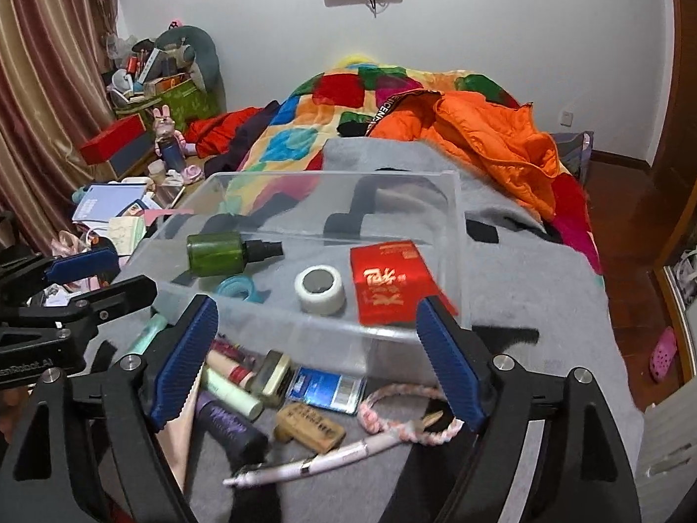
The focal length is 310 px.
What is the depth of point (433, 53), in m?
1.408
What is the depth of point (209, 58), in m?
1.629
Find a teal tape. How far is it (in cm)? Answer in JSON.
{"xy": [237, 288], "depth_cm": 26.6}
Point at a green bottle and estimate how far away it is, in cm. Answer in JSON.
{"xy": [222, 252], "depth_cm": 27.5}
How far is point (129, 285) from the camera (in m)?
0.144
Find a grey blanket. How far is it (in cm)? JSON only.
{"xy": [533, 289], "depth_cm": 21.2}
